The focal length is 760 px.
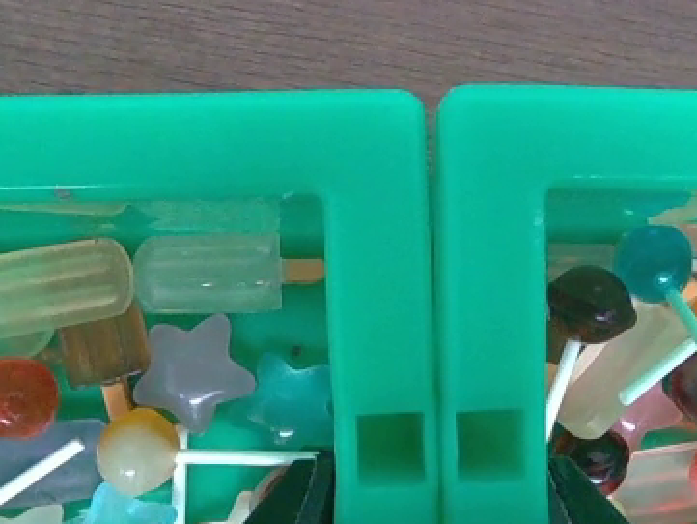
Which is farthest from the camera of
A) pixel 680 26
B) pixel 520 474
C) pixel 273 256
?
pixel 680 26

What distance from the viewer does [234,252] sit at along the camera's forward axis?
0.124 m

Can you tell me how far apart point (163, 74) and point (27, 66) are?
0.026 metres

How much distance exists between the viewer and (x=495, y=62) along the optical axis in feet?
0.500

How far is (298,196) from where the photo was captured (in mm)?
75

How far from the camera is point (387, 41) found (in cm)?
15.3

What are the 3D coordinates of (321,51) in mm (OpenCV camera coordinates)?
(-5, -43, 153)

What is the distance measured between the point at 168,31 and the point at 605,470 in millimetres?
117

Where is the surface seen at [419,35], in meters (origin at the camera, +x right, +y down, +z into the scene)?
(0.015, -0.046, 0.153)

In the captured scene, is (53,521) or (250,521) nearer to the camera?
(250,521)

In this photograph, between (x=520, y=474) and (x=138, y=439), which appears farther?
(x=138, y=439)

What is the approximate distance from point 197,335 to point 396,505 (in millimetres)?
69

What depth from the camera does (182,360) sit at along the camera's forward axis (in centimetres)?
13.3

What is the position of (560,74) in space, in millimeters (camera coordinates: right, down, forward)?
(44, -39, 152)

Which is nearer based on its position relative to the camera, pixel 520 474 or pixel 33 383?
pixel 520 474

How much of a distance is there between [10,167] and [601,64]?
11.9cm

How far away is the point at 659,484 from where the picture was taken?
0.133m

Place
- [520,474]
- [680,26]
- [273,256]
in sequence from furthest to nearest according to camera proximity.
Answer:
[680,26] → [273,256] → [520,474]

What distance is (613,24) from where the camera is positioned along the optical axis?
0.153 meters

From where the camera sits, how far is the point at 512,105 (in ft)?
0.241

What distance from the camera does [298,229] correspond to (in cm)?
12.1

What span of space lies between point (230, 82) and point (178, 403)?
0.063m

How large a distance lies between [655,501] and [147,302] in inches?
3.76
